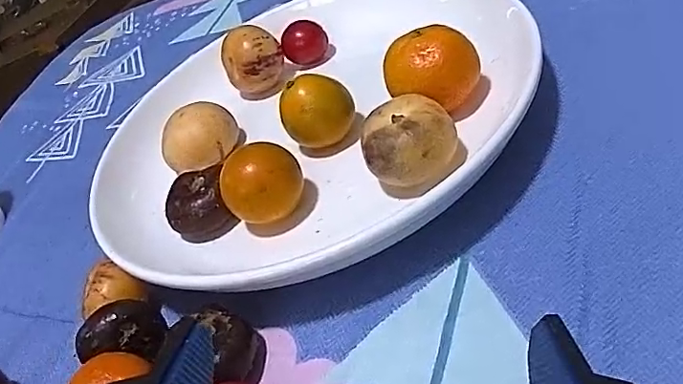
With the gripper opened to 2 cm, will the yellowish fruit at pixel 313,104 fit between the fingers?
no
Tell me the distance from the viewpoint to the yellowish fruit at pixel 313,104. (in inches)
11.4 in
